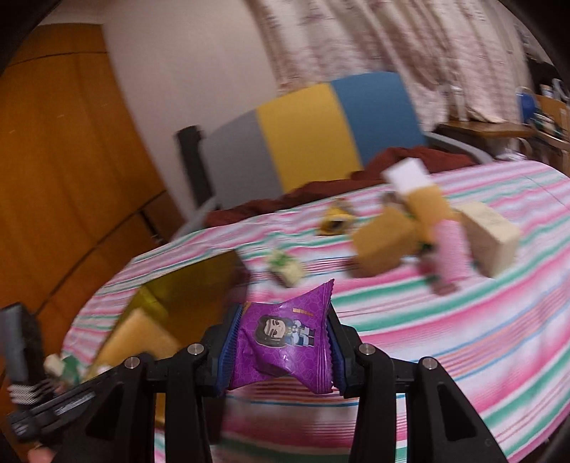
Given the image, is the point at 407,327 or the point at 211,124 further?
the point at 211,124

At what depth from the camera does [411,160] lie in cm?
25.4

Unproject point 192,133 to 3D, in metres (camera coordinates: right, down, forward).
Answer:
(-0.521, -0.691, 1.108)

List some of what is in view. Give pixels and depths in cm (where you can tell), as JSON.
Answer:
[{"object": "cream block", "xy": [492, 239]}, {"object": "striped tablecloth", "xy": [463, 321]}, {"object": "purple snack packet", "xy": [285, 342], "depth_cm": 8.8}, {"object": "yellow packet", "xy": [337, 219], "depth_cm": 34.1}, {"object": "small green-white packet", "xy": [285, 269], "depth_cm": 28.3}, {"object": "gold tin", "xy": [189, 285], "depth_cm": 39.3}]

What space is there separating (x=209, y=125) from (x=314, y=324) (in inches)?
55.84

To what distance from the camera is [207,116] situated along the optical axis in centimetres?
113.3

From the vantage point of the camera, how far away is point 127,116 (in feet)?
3.50

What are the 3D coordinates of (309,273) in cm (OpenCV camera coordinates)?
(4.1, 3.5, 30.5)

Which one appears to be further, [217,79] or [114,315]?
[217,79]

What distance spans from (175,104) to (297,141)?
90.9 cm

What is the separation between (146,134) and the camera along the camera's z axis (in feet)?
3.97

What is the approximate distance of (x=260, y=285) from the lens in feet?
1.07

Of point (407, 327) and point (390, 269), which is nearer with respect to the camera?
point (407, 327)

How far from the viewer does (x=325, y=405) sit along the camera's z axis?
5.84 inches

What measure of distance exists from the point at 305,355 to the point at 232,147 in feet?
3.65

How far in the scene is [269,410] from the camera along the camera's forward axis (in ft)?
0.53

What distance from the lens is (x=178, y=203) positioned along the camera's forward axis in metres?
1.52

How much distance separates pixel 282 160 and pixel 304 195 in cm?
52.1
